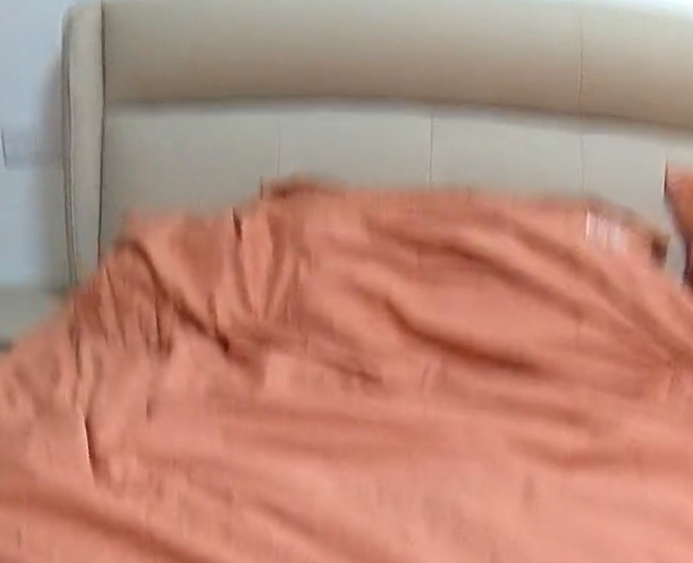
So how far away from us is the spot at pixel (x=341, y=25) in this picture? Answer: 1.387 m.
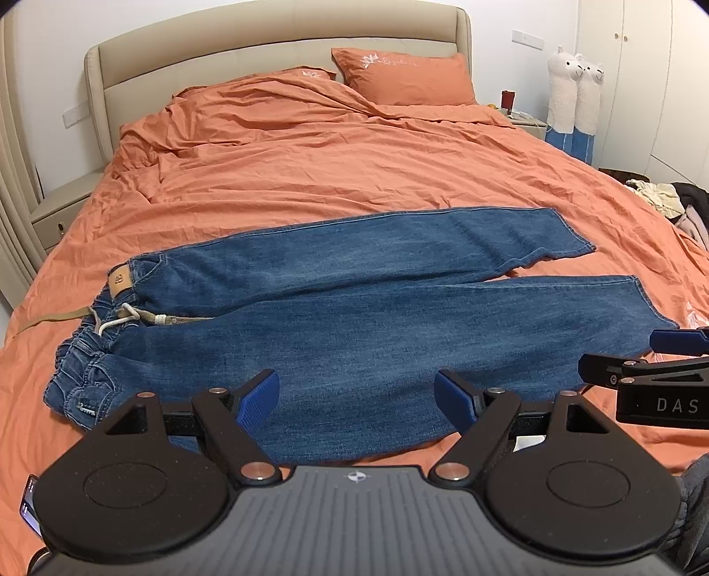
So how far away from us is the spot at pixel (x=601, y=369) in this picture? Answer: 0.152 m.
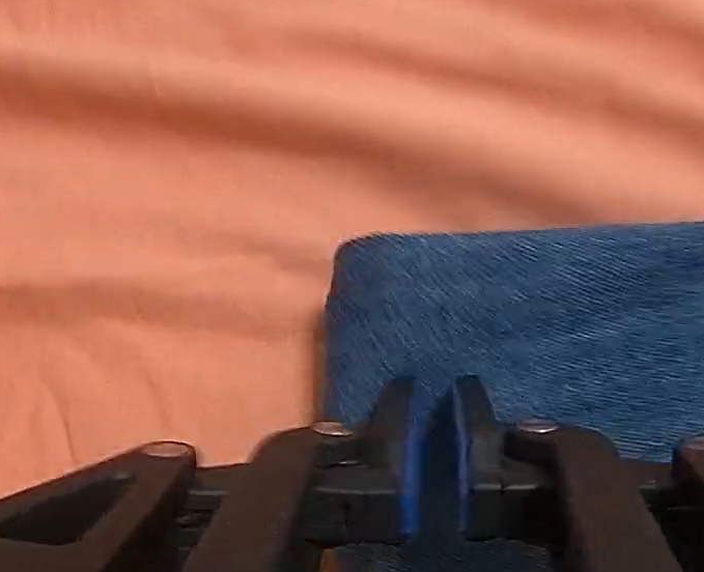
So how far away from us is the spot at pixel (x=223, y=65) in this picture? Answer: 0.230 m.
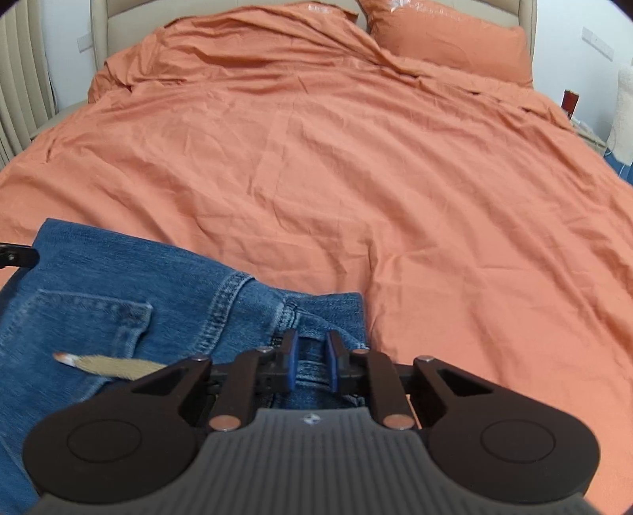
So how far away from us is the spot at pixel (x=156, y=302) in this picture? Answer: 0.134 m.
